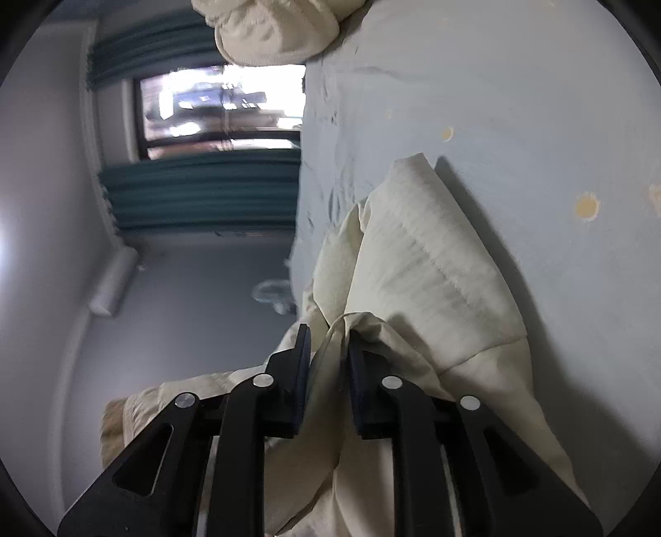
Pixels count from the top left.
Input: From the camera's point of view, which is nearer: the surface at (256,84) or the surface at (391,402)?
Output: The surface at (391,402).
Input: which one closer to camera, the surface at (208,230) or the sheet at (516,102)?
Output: The sheet at (516,102).
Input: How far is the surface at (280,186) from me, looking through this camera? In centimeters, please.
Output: 234.8 cm.
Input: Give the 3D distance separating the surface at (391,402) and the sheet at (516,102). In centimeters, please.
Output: 14.1 cm.
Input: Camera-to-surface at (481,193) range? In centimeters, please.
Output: 11.4 cm.
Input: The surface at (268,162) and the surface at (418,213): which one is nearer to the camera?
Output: The surface at (418,213).
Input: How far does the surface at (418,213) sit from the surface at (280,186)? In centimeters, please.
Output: 242.6 cm.
